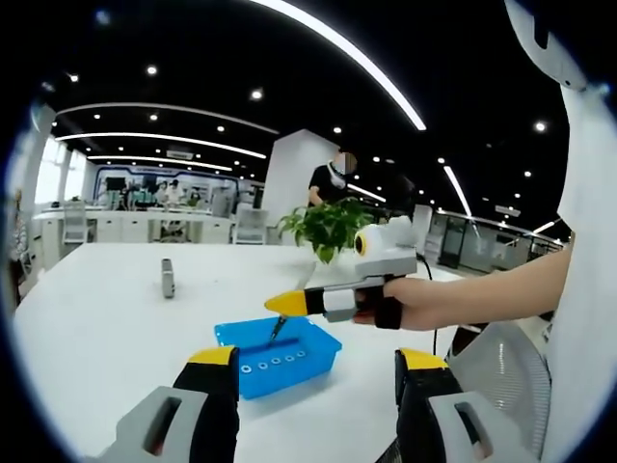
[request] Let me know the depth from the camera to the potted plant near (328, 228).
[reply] about 28.7 in
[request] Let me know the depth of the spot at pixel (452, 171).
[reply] about 117.1 in
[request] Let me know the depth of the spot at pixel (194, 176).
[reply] about 173.3 in
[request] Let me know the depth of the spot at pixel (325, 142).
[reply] about 126.4 in
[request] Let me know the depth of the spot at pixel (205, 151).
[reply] about 171.1 in
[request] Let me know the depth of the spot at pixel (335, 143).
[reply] about 142.4 in
